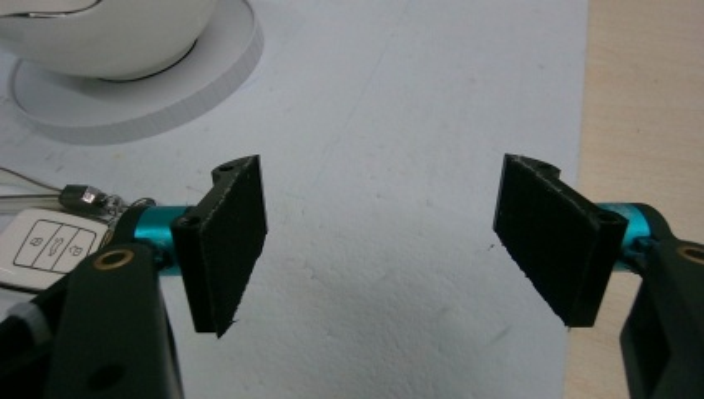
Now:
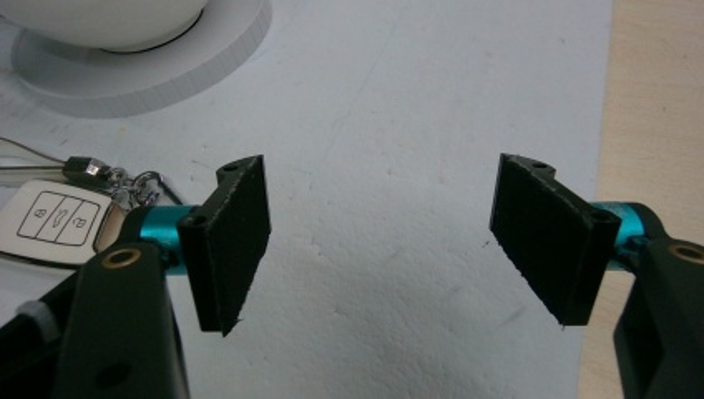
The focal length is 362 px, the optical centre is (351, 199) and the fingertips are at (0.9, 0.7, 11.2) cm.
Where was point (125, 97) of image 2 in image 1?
[120, 124]
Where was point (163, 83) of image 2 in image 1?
[158, 111]
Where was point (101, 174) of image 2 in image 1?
[97, 202]
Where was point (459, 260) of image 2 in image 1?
[447, 281]
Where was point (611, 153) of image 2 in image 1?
[591, 174]
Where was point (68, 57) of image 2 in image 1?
[64, 86]
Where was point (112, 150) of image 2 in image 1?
[107, 177]
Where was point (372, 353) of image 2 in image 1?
[364, 374]
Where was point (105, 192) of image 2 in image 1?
[102, 219]
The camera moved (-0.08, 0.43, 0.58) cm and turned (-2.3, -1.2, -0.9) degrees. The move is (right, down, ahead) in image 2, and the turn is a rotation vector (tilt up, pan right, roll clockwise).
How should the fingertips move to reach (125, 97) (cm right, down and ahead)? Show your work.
Same point in image 1: (120, 124)
Lens distortion: small
Corrected for the turn = (120, 124) rotated by (2.3, 1.2, 0.9) degrees = (130, 106)
Parallax in y = 106 - 97 = 9 px, too small to triangulate
Estimated depth ≈ 20.0 cm
Right of the camera = (x - centre x) * depth / focal length = (125 - 351) * 20.0 / 362 = -12.5 cm
Down from the camera = (y - centre y) * depth / focal length = (97 - 199) * 20.0 / 362 = -5.6 cm
Offset = (right, down, depth) - fingertips = (-12.5, -5.6, 20.0) - (0.9, 0.7, 11.2) = (-13.4, -6.3, 8.8) cm
If I closed now, would that point be between the fingertips? no
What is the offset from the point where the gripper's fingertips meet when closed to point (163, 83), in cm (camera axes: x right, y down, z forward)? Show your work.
Same point in image 1: (158, 111)
Lens distortion: small
Corrected for the turn = (158, 111) rotated by (2.3, 1.2, 0.9) degrees = (167, 94)
Parallax in y = 94 - 83 = 11 px
Pixels from centre = 94 - 199 = -105 px
Depth = (focal length * move down - pixels from centre * move ahead) / parallax = (362 * 0.43 - (-105) * 0.58) / 11 = (155.66 - (-60.9)) / 11 = 216.56 / 11 = 19.7 cm
Right of the camera = (x - centre x) * depth / focal length = (163 - 351) * 19.7 / 362 = -10.2 cm
Down from the camera = (y - centre y) * depth / focal length = (83 - 199) * 19.7 / 362 = -6.3 cm
Offset = (right, down, depth) - fingertips = (-10.2, -6.3, 19.7) - (0.9, 0.7, 11.2) = (-11.1, -7.0, 8.5) cm
If I closed now, would that point be between the fingertips? no
